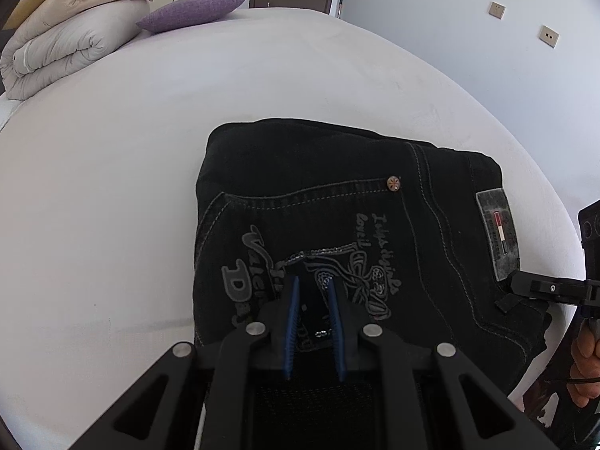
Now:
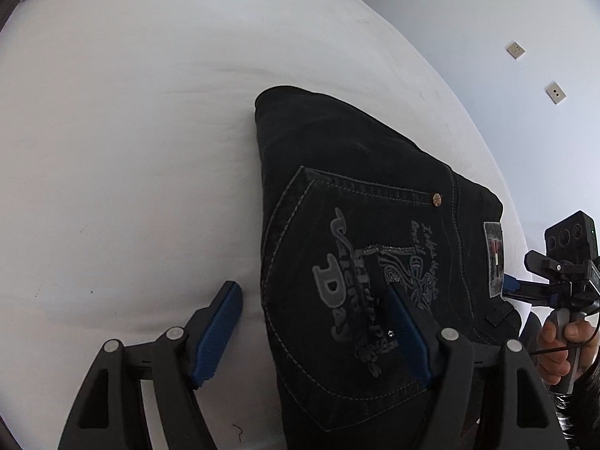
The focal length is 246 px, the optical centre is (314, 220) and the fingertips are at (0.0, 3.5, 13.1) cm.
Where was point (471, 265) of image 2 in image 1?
[463, 245]
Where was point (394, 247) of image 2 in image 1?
[329, 249]
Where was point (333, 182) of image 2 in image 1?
[249, 205]
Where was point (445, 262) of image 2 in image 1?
[411, 248]
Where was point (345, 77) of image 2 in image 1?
[301, 95]
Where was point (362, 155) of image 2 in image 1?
[287, 166]
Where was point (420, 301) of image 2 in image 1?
[368, 299]
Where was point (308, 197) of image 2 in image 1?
[222, 218]
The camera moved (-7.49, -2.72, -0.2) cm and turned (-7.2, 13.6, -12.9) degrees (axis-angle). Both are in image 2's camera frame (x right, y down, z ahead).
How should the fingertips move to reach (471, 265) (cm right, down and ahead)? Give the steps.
In image 1: (463, 245)
Lens distortion: too large to triangulate
Depth by eye ≈ 17.6 cm
Right of the camera ≈ 13.4 cm
Down from the camera ≈ 3.9 cm
From the fingertips = (right, down, depth) − fingertips = (13.4, 3.9, 17.6) − (0.0, 3.5, 13.1) = (13.4, 0.4, 4.5) cm
If I closed now, would that point be between the fingertips? no
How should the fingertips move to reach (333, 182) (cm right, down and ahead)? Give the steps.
In image 1: (249, 205)
Lens distortion: small
Without the rotation = (249, 205) rotated by (7.2, -13.6, 12.9) degrees = (189, 148)
Shift in x = 189 − 333 = -144 px
Pixels from centre = 189 − 314 = -125 px
Depth = (focal length × move right − pixels from centre × move ahead) ÷ shift = (246 × (-7.49) − (-125) × (-0.2)) ÷ (-144) = (-1842.54 − 25) ÷ (-144) = -1867.54 ÷ (-144) = 13.0 cm
Right of the camera = (x − centre x) × depth ÷ focal length = (333 − 314) × 13.0 ÷ 246 = 1.0 cm
Down from the camera = (y − centre y) × depth ÷ focal length = (182 − 220) × 13.0 ÷ 246 = -2.0 cm
From the fingertips = (right, down, depth) − fingertips = (1.0, -2.0, 13.0) − (0.0, 3.5, 13.1) = (1.0, -5.5, -0.1) cm
If I closed now, would that point be between the fingertips? no
